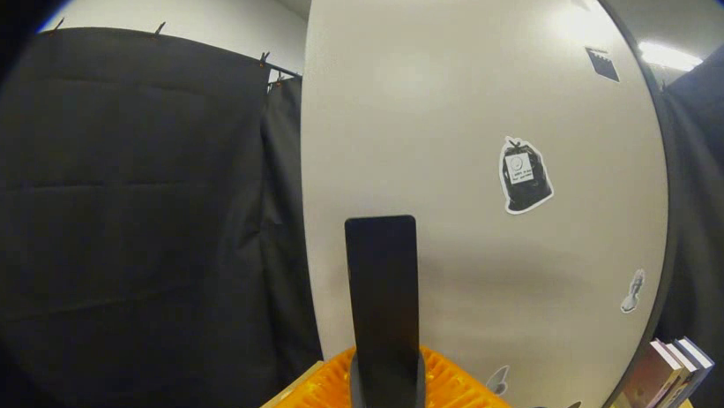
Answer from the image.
The depth of the spot at [526, 311] is 169 millimetres.
The spot at [547, 228] appears at a camera distance of 170 millimetres.
The camera sees the spot at [506, 229] at a depth of 174 millimetres.
Between the spot at [264, 199] and the spot at [194, 150], the one that comes first in depth is the spot at [194, 150].
For the spot at [193, 149] versus the spot at [537, 195], the deeper object is the spot at [193, 149].
